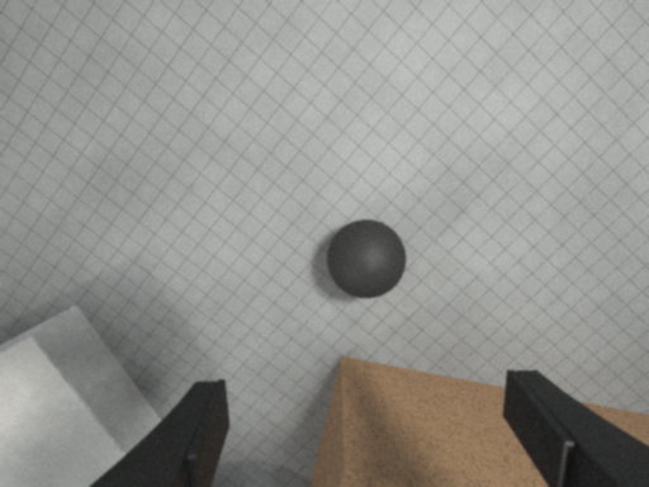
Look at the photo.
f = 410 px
Pixel [151, 122] is at a depth of 0.21 m.
The camera is separated from the ball at [366, 259] by 0.19 m.
From where the picture was taken, pixel [505, 251] is about 0.22 m away.
Seen from the camera, pixel [579, 213] lies at a depth of 0.22 m.
